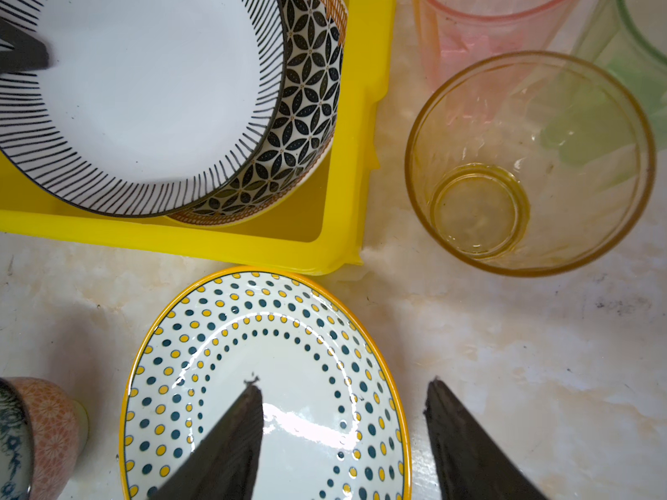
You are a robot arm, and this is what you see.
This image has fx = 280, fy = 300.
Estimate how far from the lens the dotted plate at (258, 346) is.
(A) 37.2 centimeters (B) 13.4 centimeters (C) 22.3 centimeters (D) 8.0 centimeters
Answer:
(C)
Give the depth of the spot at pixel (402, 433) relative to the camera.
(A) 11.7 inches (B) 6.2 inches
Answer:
(B)
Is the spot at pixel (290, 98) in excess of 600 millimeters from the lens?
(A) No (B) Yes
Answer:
(A)
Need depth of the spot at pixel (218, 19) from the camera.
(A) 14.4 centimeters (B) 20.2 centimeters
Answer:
(B)
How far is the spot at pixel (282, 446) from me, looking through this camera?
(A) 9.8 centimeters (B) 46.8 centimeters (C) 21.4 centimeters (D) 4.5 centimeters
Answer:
(C)
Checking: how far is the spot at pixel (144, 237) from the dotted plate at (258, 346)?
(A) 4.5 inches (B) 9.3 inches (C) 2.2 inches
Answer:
(A)
